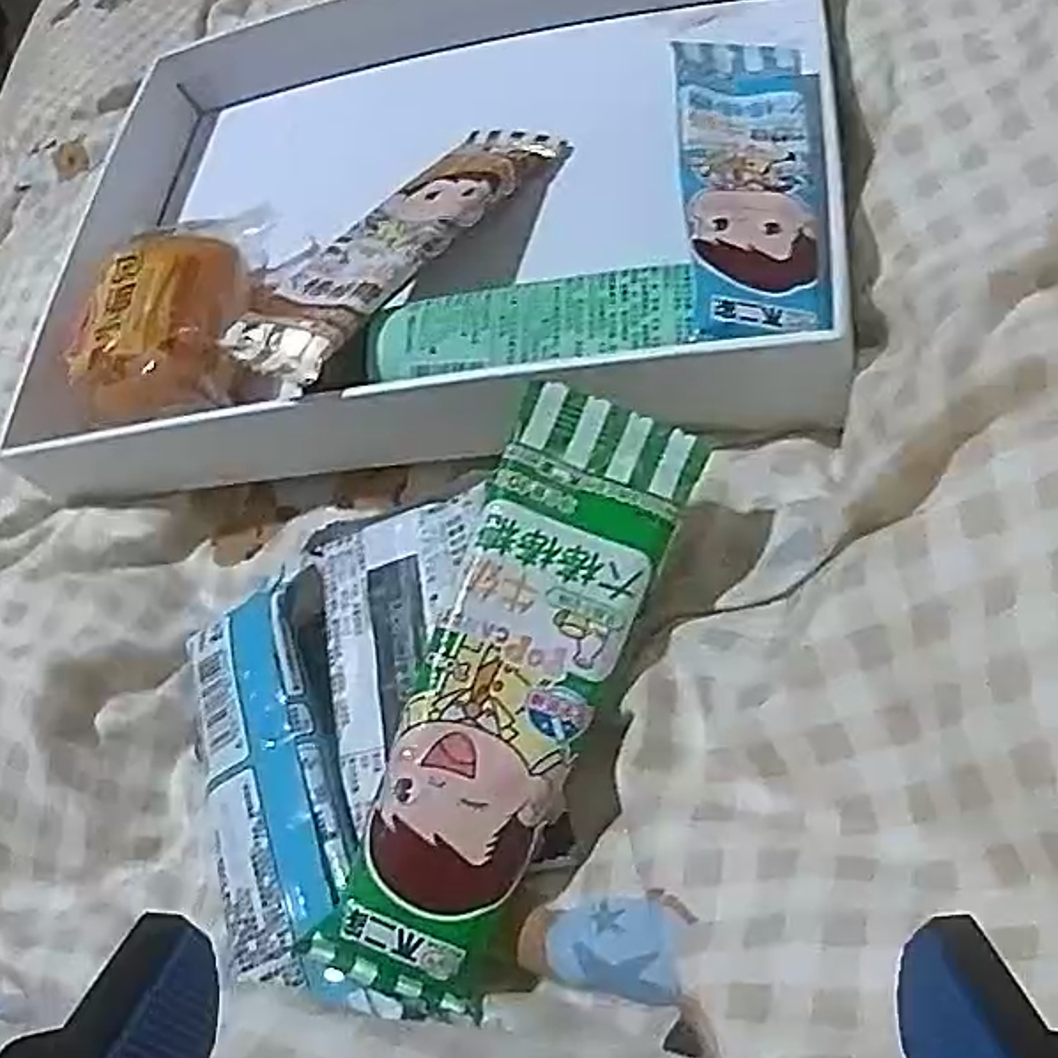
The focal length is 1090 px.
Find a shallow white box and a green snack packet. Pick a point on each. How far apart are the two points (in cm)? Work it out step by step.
Shallow white box: at (294, 119), depth ≈ 38.3 cm
Green snack packet: at (590, 487), depth ≈ 22.8 cm
Gap across the image ≈ 20.3 cm
Depth gap = 38.3 - 22.8 = 15.5 cm
Straight-line distance = sqrt(gap across the image^2 + depth gap^2) = sqrt(20.3^2 + 15.5^2) = 25.5 cm
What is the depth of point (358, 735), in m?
0.24
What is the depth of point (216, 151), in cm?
39.3
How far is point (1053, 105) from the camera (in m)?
0.21
